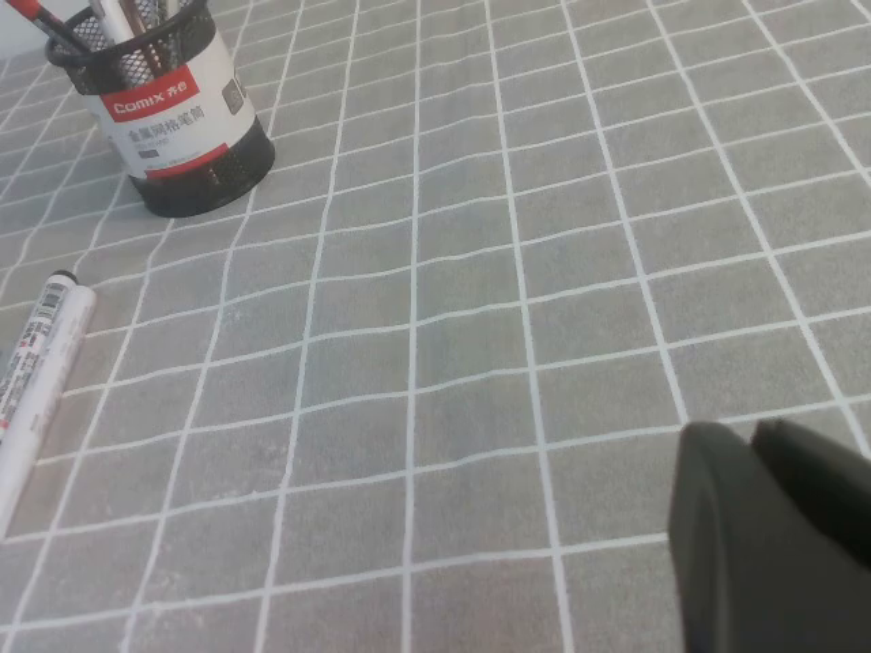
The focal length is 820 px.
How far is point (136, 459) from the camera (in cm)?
34.6
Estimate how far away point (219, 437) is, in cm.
34.1
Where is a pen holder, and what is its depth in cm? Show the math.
Pixel: (161, 91)
Edges: (131, 40), (210, 210)
Apparent span = sqrt((210 - 131)**2 + (210 - 40)**2) = 187 px
Real span ~ 10.0 cm
Depth = focal length * real span / apparent span = 820 * 10.0 / 187 = 43.9 cm
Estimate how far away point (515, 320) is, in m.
0.340
